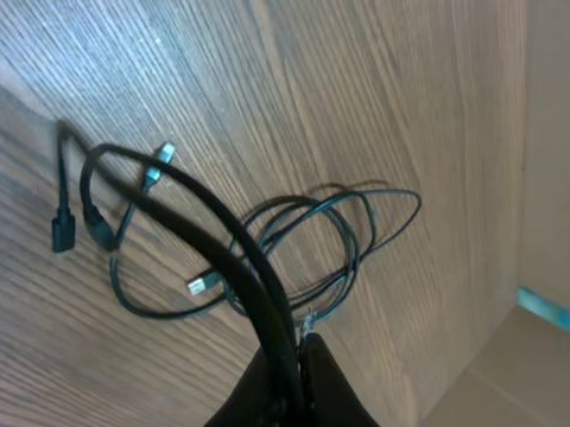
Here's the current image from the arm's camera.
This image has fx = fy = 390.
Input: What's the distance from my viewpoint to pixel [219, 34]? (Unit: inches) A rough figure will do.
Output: 11 inches
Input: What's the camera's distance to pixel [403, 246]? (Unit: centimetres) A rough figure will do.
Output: 52 centimetres
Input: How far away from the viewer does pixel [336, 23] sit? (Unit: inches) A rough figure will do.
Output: 13 inches
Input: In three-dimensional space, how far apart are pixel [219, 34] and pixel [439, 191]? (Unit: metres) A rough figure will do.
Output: 0.37 metres
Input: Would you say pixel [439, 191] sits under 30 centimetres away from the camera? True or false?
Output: false
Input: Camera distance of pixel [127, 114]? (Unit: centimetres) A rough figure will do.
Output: 26 centimetres
